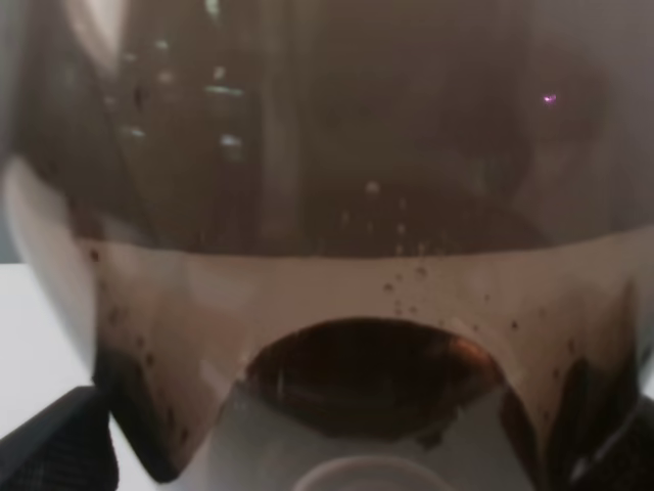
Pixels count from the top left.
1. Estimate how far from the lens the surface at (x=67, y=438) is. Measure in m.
0.100
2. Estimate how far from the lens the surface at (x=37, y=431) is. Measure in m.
0.099
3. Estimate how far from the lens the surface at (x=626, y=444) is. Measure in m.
0.099
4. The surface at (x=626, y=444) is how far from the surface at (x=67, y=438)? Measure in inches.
3.5
